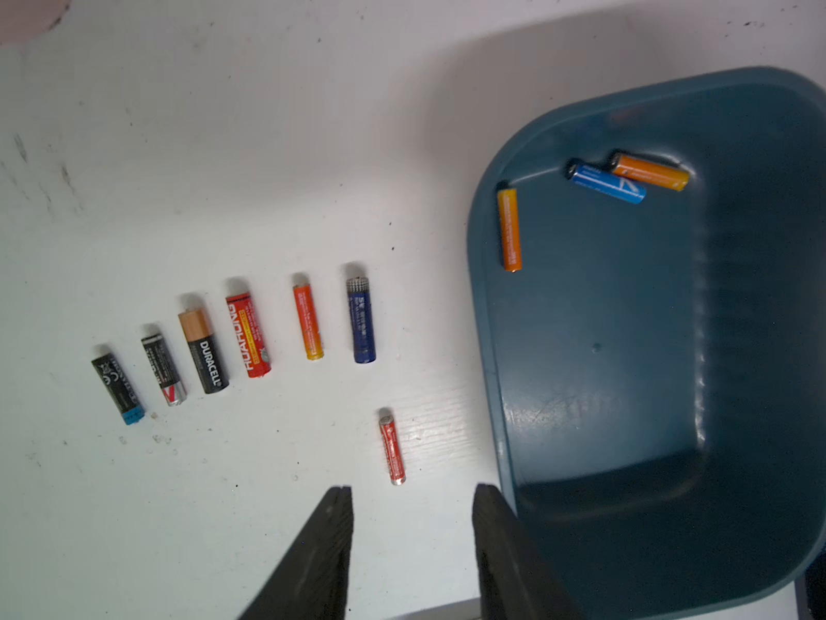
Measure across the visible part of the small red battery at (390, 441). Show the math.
Actual span ≈ 4.5 cm
Opposite edges: (385, 415), (399, 484)
Span in the image = √((399 − 385)² + (484 − 415)²) = 70 px
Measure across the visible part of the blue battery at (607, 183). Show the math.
Actual span ≈ 4.2 cm
Opposite edges: (574, 172), (645, 196)
Span in the image = √((645 − 574)² + (196 − 172)²) = 75 px
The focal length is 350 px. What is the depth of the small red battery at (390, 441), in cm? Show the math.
Depth = focal length × actual span ÷ span in the image = 350 × 4.5 ÷ 70 = 22.5 cm
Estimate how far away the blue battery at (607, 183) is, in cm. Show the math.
Depth = focal length × actual span ÷ span in the image = 350 × 4.2 ÷ 75 = 19.6 cm
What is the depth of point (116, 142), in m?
0.191
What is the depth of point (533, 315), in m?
0.215
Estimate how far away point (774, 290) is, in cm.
17.3
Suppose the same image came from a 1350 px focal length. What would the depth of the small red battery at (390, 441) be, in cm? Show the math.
Depth = focal length × actual span ÷ span in the image = 1350 × 4.5 ÷ 70 = 86.8 cm
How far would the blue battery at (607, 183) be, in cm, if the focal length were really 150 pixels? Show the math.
Depth = focal length × actual span ÷ span in the image = 150 × 4.2 ÷ 75 = 8.4 cm
